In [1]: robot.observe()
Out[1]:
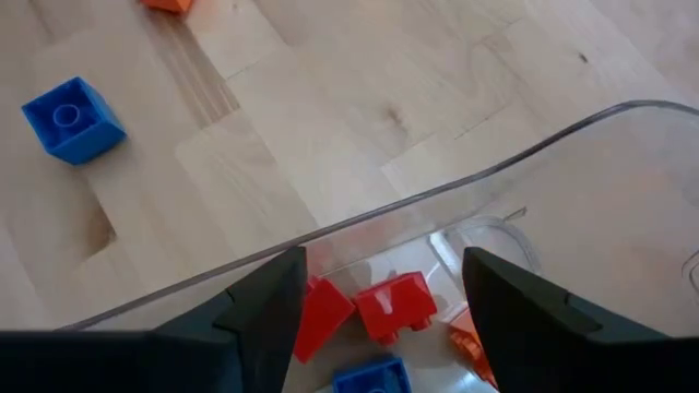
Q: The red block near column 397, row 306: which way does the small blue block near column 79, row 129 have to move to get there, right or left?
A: Right
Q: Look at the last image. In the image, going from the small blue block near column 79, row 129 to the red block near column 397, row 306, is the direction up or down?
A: Down
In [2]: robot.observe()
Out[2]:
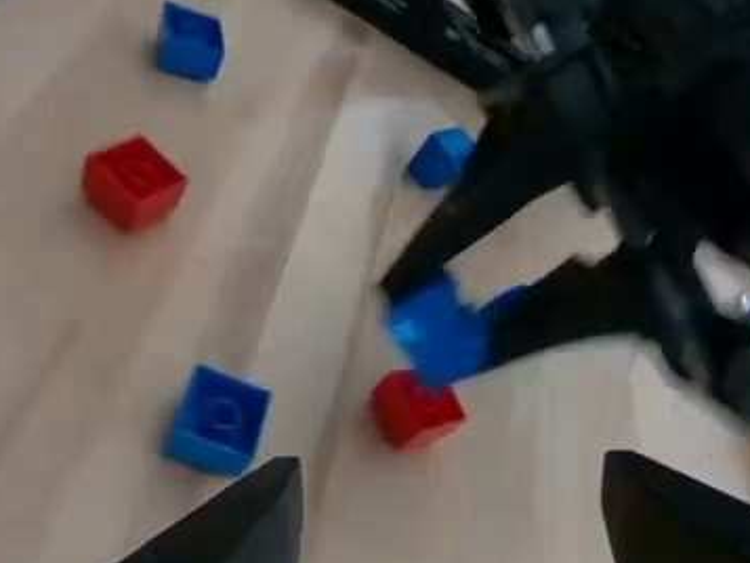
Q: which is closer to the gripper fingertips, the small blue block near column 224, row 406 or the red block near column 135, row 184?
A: The small blue block
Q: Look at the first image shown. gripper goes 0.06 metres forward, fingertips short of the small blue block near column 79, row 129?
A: Yes
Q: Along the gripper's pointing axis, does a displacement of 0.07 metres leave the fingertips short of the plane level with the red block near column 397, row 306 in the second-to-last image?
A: No
